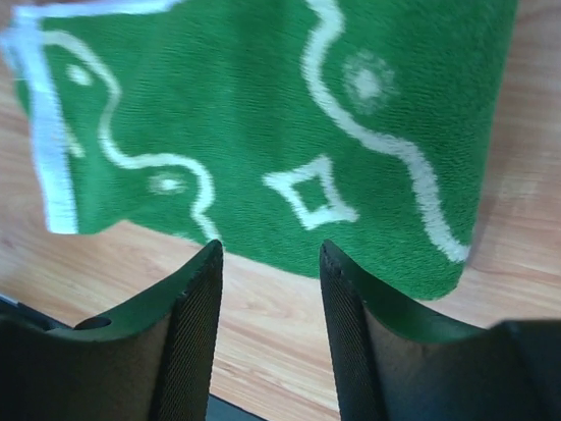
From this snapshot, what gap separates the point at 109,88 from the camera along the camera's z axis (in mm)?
187

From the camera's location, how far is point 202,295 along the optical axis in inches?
3.94

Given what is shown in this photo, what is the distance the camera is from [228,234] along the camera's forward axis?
0.676 ft

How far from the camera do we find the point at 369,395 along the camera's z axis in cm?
7.1

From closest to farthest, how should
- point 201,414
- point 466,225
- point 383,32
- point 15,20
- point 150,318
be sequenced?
1. point 150,318
2. point 201,414
3. point 383,32
4. point 466,225
5. point 15,20

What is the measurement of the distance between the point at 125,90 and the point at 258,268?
0.129 meters

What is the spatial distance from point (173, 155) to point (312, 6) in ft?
0.309

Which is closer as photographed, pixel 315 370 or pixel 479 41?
pixel 479 41

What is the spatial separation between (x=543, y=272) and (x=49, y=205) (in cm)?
25.7

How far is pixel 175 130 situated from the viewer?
0.588 ft

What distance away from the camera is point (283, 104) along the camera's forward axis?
15.5 centimetres

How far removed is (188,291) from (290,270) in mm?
111

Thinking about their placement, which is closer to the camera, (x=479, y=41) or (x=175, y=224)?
(x=479, y=41)

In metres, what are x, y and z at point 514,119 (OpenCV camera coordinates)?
(0.084, -0.033, 0.141)

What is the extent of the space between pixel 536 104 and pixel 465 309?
10.8 centimetres

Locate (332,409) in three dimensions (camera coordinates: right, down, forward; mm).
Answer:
(40, 155, 312)

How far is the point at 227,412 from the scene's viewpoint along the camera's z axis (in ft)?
1.301

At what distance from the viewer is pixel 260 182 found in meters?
0.181

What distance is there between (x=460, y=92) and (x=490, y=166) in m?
0.041

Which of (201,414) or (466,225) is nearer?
(201,414)

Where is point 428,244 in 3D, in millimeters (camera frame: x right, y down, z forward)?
(60, 14, 162)

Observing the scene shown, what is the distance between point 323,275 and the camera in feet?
0.434

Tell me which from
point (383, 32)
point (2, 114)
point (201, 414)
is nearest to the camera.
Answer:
point (201, 414)
